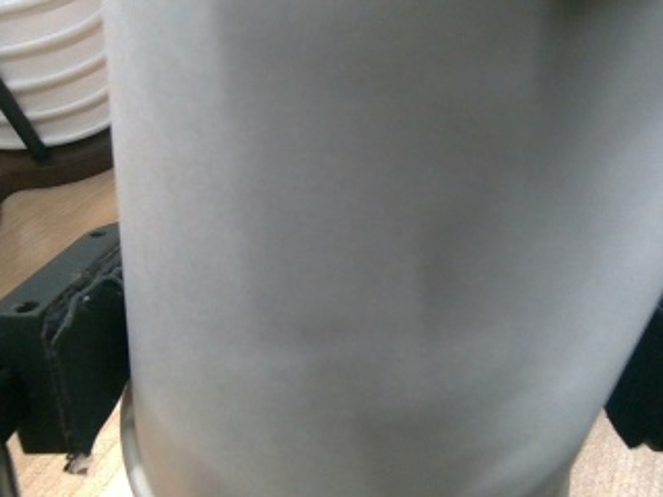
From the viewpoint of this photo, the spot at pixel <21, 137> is 17.7 centimetres away.
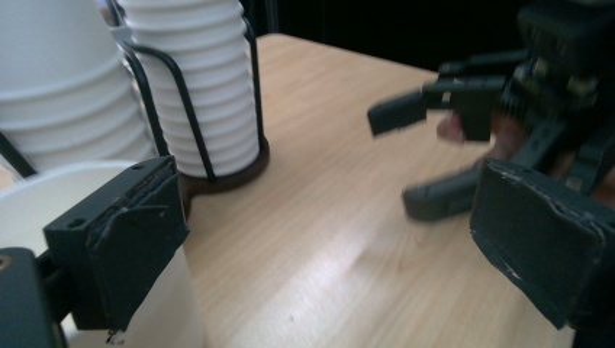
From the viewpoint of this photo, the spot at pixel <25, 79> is 15.1 centimetres away.
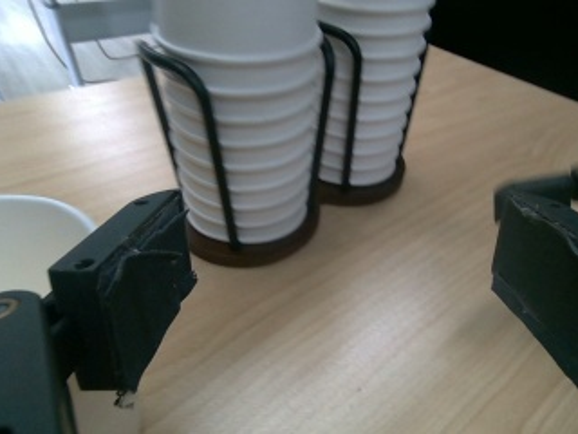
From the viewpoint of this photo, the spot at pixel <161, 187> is 32.4 centimetres away.
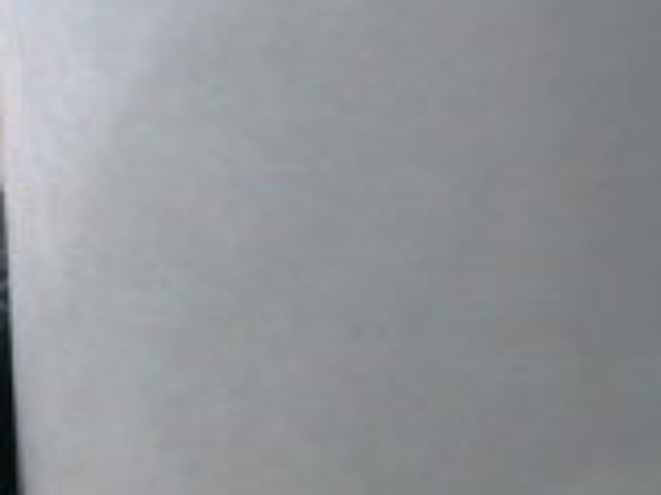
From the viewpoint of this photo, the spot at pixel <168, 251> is 5.0 centimetres away.
